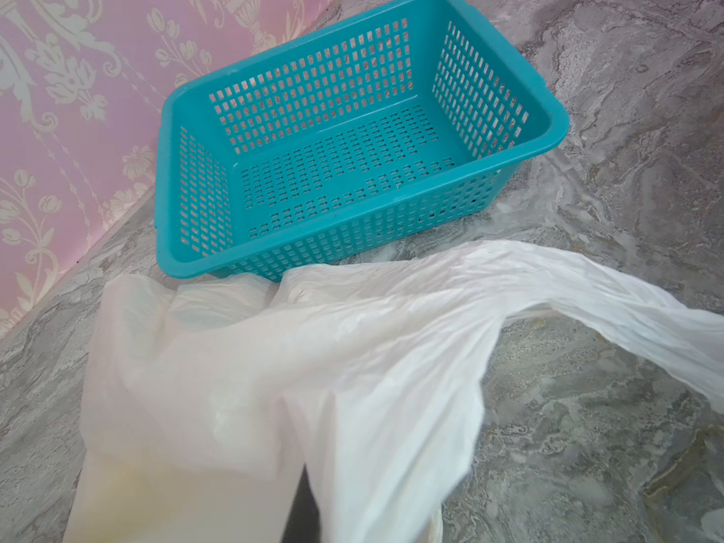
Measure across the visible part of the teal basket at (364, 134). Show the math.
Physical size: about 35.8 cm
Edge pixels: (155, 214), (533, 68)
Size in pixels = sqrt((533 - 155)^2 + (214 - 68)^2) = 405 px
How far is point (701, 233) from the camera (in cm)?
31.0
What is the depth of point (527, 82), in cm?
29.7
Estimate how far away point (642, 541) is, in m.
0.229
